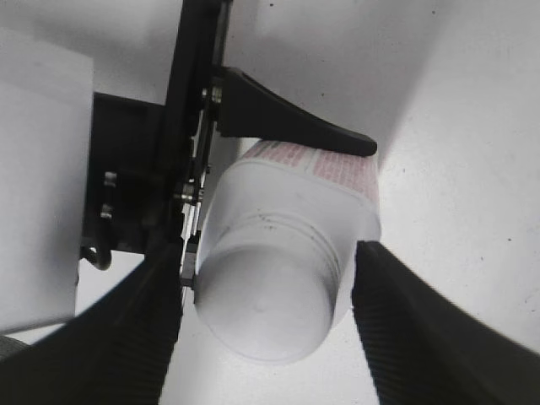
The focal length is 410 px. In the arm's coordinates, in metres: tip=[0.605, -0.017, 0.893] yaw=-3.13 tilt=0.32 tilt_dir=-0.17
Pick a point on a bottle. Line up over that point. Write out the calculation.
Bottle: pixel (291, 210)
Going straight down, the gripper lands at: (267, 273)
Offset right in the image ~ 0.004 m
Offset up in the image ~ 0.015 m
Image right, in the arm's axes = (cos(yaw), sin(yaw)) = (cos(-3.13), sin(-3.13)) = (-1.000, -0.012)
Image up, in the arm's axes = (-sin(yaw), cos(yaw)) = (0.012, -1.000)
Move = offset right * image right + offset up * image up = 0.004 * (-1.000, -0.012) + 0.015 * (0.012, -1.000) = (-0.004, -0.015) m
Goal = tip + move = (0.605, -0.017) + (-0.004, -0.015) = (0.601, -0.032) m
Distance to move = sqrt((-0.004)**2 + (-0.015)**2) = 0.016 m
Lined up already (within 0.02 m)? 0.016 < 0.02, so yes
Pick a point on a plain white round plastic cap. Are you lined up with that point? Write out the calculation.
Plain white round plastic cap: pixel (265, 304)
Going straight down, the gripper lands at: (267, 273)
Offset right in the image ~ 0.003 m
Offset up in the image ~ -0.003 m
Image right, in the arm's axes = (cos(yaw), sin(yaw)) = (cos(-3.13), sin(-3.13)) = (-1.000, -0.012)
Image up, in the arm's axes = (-sin(yaw), cos(yaw)) = (0.012, -1.000)
Move = offset right * image right + offset up * image up = 0.003 * (-1.000, -0.012) + (-0.003) * (0.012, -1.000) = (-0.003, 0.003) m
Goal = tip + move = (0.605, -0.017) + (-0.003, 0.003) = (0.602, -0.014) m
Distance to move = sqrt((-0.003)**2 + 0.003**2) = 0.004 m
Lined up (within 0.02 m)? 0.004 < 0.02, so yes
